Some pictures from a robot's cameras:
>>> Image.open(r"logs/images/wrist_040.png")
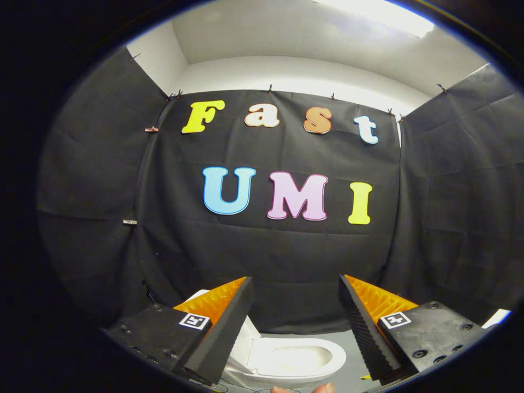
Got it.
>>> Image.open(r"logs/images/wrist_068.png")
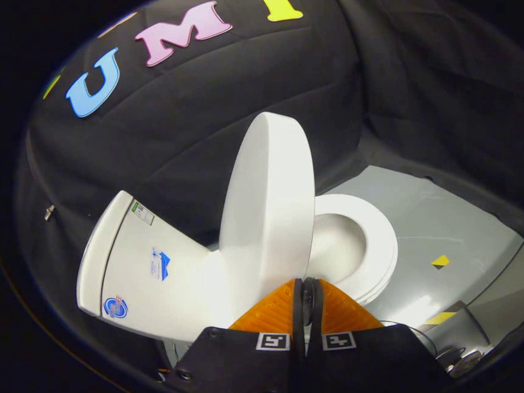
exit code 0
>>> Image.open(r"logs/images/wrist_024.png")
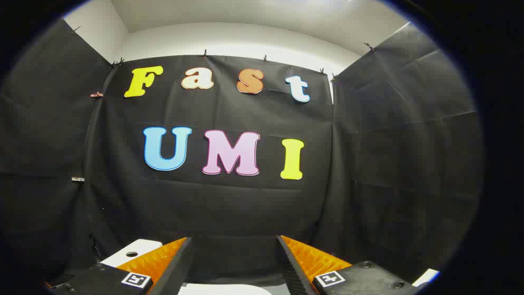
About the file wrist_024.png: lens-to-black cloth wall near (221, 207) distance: 95.3 cm
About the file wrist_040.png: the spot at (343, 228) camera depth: 97.6 cm
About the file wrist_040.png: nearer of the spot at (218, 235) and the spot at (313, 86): The spot at (218, 235)
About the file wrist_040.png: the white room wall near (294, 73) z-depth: 123.9 cm
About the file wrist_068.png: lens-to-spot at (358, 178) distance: 89.6 cm
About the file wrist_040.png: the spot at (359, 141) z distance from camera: 108.9 cm
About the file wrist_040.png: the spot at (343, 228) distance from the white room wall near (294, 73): 154.8 cm
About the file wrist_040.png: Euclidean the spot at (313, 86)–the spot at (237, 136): 85.0 cm
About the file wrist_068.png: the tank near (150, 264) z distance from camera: 32.7 cm
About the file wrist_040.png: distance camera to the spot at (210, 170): 105.2 cm
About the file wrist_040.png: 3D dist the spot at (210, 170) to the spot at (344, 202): 85.2 cm
